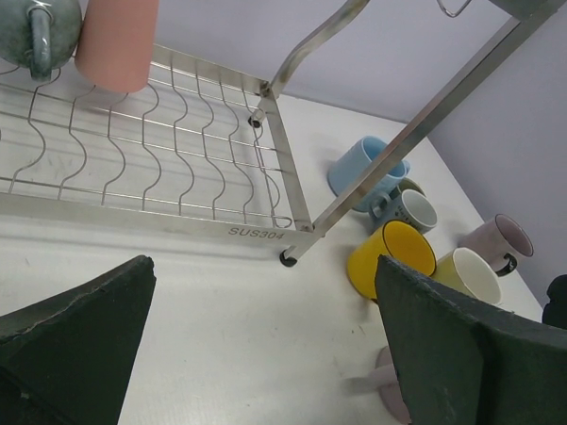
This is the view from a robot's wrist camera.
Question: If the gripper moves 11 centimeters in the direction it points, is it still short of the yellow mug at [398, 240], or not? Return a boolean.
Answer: true

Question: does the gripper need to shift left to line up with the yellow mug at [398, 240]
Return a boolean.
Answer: false

